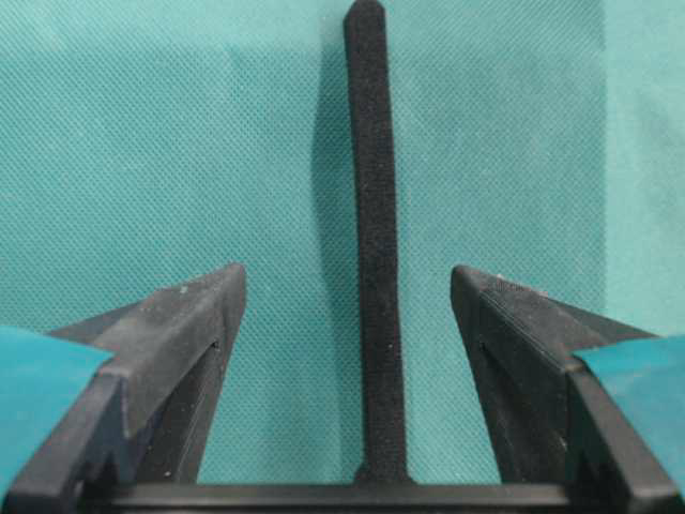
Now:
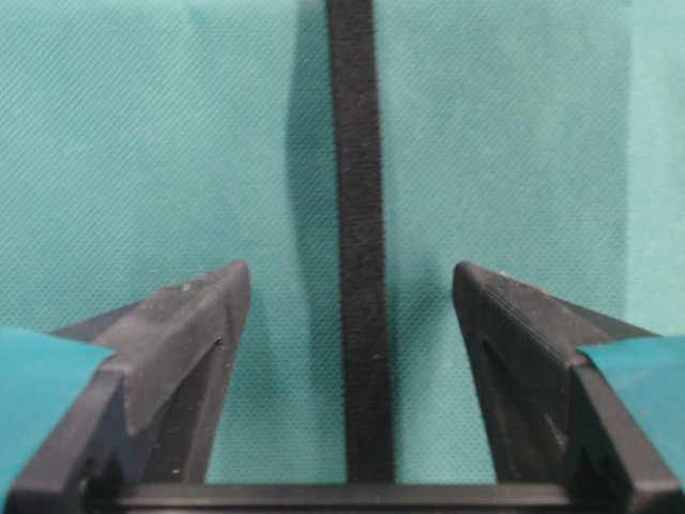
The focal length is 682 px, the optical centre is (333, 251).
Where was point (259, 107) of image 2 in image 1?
[288, 133]
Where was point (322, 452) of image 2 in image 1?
[341, 429]
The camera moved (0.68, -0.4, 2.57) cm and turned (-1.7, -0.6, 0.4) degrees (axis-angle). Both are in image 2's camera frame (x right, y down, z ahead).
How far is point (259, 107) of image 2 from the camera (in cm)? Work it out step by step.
Same point in image 1: (288, 133)
Lens distortion: small
With the camera's turn undone = (288, 133) rotated by (1.7, 0.6, -0.4) degrees = (294, 112)
Parallax in x = 294 − 259 = 35 px
Pixels from centre = 294 − 333 = -39 px
Depth = (focal length × move right − pixels from centre × move ahead) / parallax = (682 × 0.68 − (-39) × 2.57) / 35 = (463.76 − (-100.23)) / 35 = 563.99 / 35 = 16.1 cm
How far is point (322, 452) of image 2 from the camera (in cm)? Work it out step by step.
Same point in image 1: (341, 429)
Lens distortion: small
With the camera's turn undone = (341, 429) rotated by (1.7, 0.6, -0.4) degrees = (349, 407)
Parallax in y = 407 − 452 = -45 px
Pixels from centre = 407 − 251 = 156 px
Depth = (focal length × move down − pixels from centre × move ahead) / parallax = (682 × (-0.4) − 156 × 2.57) / (-45) = (-272.8 − 400.92) / (-45) = -673.72 / (-45) = 15.0 cm
